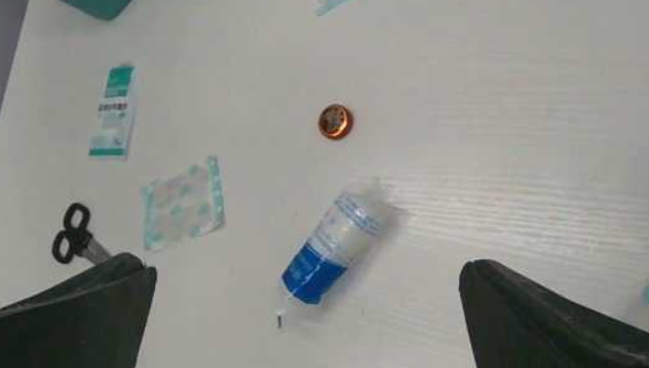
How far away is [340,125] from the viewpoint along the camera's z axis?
0.398 metres

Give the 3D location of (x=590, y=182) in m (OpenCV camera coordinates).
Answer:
(0.154, -0.001, 0.314)

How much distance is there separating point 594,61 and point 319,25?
0.204 m

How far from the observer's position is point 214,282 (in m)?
0.434

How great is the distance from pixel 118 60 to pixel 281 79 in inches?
8.39

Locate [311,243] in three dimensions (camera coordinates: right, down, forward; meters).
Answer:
(-0.009, 0.040, 0.365)

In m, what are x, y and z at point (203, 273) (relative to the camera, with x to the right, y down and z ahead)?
(-0.100, 0.074, 0.442)

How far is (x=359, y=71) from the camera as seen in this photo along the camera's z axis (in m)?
0.407

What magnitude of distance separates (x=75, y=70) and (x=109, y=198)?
168 millimetres

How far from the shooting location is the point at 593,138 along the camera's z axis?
1.045 feet

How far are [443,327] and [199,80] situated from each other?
0.303m

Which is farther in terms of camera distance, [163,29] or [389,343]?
[163,29]

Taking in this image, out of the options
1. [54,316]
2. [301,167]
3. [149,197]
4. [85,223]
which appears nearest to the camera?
[54,316]

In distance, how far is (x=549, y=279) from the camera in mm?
314

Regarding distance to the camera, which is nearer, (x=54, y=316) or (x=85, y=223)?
(x=54, y=316)

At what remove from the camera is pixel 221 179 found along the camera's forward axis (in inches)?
17.79

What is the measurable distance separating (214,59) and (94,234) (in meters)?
0.207

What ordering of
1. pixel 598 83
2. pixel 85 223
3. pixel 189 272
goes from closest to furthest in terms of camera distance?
1. pixel 598 83
2. pixel 189 272
3. pixel 85 223

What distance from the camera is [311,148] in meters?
0.414

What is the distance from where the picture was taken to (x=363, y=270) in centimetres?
37.3

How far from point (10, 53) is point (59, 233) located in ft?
1.011

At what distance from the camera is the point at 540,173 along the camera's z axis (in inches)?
12.94

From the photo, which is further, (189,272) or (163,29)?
(163,29)
